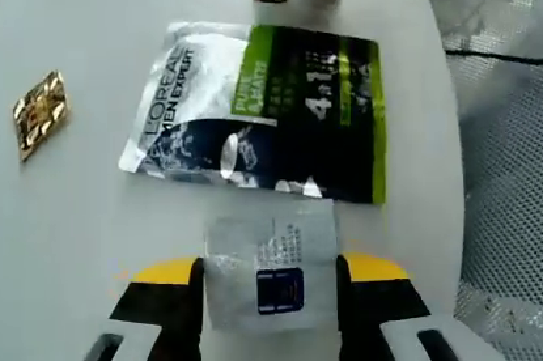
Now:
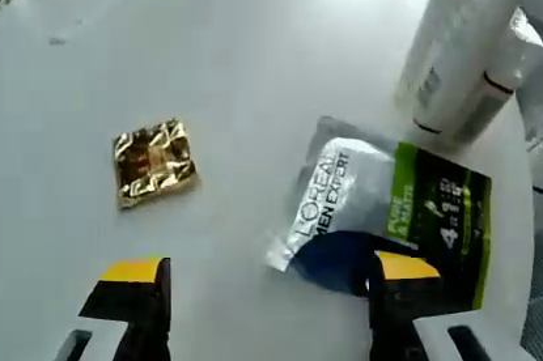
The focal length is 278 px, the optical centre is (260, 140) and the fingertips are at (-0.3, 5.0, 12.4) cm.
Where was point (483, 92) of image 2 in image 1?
out of view
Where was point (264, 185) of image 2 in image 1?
[120, 100]
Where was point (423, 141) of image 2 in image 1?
[278, 18]
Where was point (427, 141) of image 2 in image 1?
[282, 17]
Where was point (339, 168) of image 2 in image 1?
[184, 63]
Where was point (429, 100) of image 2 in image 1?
out of view
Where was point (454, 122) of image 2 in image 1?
out of view
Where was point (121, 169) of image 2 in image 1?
[20, 129]
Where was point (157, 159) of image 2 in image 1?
[41, 109]
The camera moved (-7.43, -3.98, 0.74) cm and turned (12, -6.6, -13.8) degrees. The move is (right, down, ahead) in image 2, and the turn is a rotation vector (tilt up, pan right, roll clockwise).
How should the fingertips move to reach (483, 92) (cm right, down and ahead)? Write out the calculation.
Match in image 1: out of view, so can't triangulate
Depth by eye: about 13.0 cm
Right of the camera: about 13.9 cm
Down from the camera: about -3.0 cm
From the fingertips = (right, down, depth) - fingertips = (13.9, -3.0, 13.0) - (-0.3, 5.0, 12.4) = (14.2, -8.0, 0.6) cm
Would the fingertips close on that exact spot? no
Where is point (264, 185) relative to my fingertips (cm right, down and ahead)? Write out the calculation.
Match in image 1: (120, 100)
Lens distortion: too large to triangulate
Depth by eye: about 17.9 cm
Right of the camera = (x - centre x) * depth / focal length = (264 - 260) * 17.9 / 278 = 0.3 cm
Down from the camera = (y - centre y) * depth / focal length = (185 - 140) * 17.9 / 278 = 2.9 cm
From the fingertips = (right, down, depth) - fingertips = (0.3, 2.9, 17.9) - (-0.3, 5.0, 12.4) = (0.6, -2.1, 5.5) cm
Would the fingertips close on that exact spot? no
